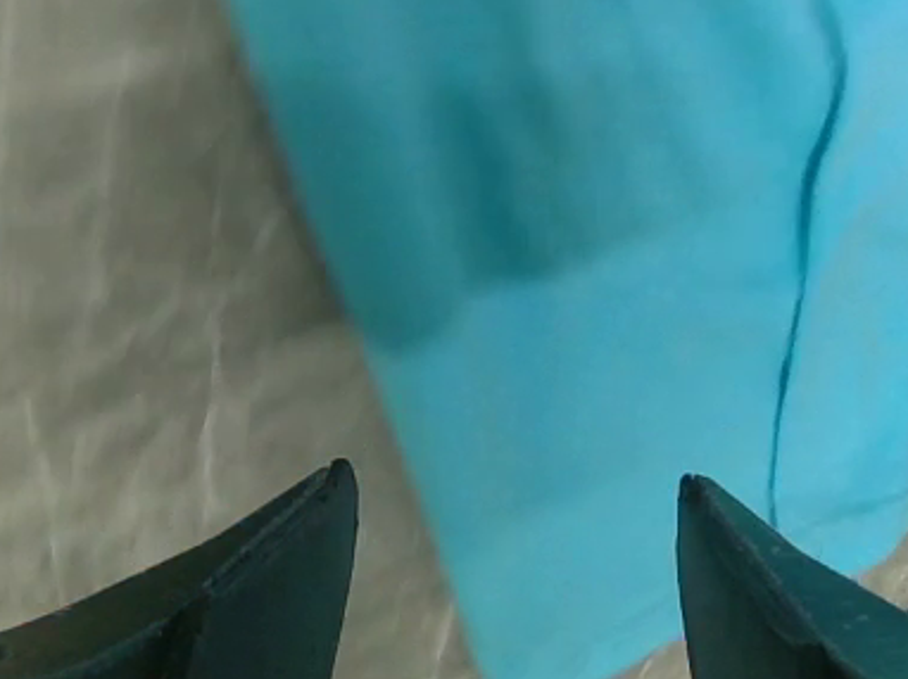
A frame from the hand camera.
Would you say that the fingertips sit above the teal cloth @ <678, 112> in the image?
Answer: No.
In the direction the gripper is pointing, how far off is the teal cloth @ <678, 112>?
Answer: 8.7 centimeters.
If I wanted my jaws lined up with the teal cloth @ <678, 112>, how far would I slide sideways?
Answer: Right by 3.2 centimeters.
